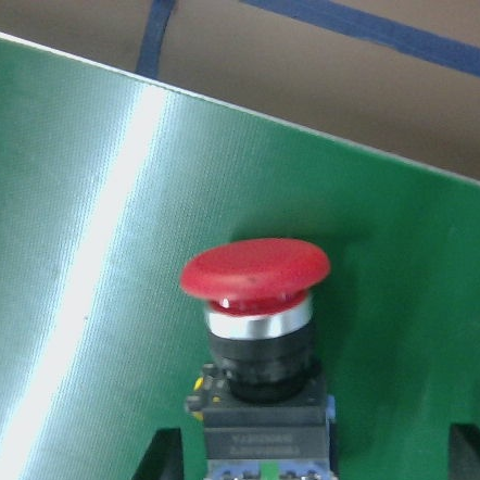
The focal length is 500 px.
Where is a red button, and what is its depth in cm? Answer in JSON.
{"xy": [255, 276], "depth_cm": 12.2}
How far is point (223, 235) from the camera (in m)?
0.147
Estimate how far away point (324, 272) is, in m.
0.131
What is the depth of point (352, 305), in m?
0.146
